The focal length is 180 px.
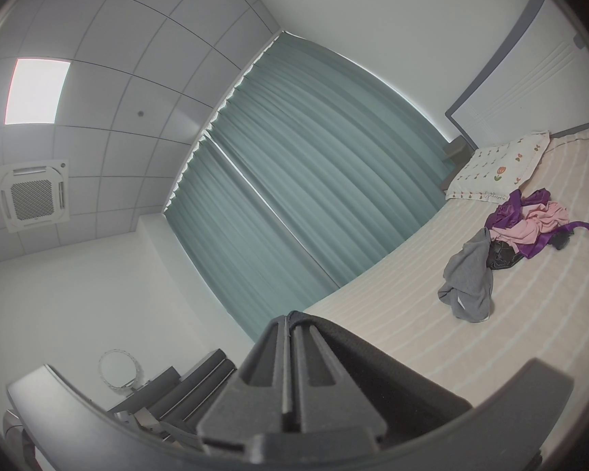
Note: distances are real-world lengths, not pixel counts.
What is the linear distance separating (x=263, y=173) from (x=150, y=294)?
7.583 feet

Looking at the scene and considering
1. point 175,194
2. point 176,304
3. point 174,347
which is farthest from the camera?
point 175,194

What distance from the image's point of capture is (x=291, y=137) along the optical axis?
1.629 meters

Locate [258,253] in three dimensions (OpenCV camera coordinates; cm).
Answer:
(-42.3, 21.1, 204.8)

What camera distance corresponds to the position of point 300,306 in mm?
1984

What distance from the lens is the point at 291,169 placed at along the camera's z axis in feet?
5.584

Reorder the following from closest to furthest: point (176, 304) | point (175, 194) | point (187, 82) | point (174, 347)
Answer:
1. point (187, 82)
2. point (174, 347)
3. point (176, 304)
4. point (175, 194)

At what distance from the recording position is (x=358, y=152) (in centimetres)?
145.1

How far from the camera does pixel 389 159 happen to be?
1376 millimetres

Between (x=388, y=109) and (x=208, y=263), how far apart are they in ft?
9.372

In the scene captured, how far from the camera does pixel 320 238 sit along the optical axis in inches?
68.61

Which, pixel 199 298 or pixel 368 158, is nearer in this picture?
pixel 368 158

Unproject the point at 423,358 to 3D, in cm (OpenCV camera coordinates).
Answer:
(34.9, 33.1, 35.6)

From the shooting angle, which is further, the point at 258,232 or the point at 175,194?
the point at 175,194

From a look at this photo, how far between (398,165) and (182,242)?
3.058 m

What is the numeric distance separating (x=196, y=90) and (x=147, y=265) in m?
2.564

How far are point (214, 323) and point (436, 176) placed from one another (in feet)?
10.064

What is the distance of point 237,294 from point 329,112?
8.031 ft

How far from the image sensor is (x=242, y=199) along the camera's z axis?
197.8 cm

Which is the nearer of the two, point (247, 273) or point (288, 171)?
point (288, 171)

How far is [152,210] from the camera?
2388 mm

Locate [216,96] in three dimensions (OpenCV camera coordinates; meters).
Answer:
(-0.951, -1.714, 1.688)

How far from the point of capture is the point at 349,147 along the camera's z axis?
4.820 ft
